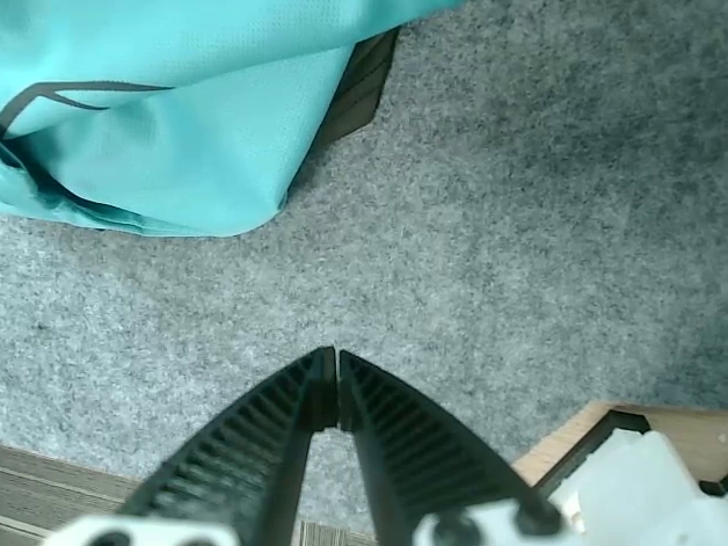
Q1. What's the camera's distance to the teal shirt at pixel (169, 100)?
(A) 253 millimetres (B) 121 millimetres (C) 175 millimetres
A1. C

Q2. If you measured from the camera, would the surface at (394, 55) or the surface at (153, 39) be closer?
(A) the surface at (394, 55) (B) the surface at (153, 39)
A2. B

Q3. What is the depth value of the surface at (526, 477)?
(A) 66 millimetres (B) 36 millimetres (C) 122 millimetres (D) 225 millimetres
A3. D

Q4. So how far away from us is the surface at (15, 184) in this picture?
(A) 80 millimetres (B) 121 millimetres (C) 183 millimetres
A4. C

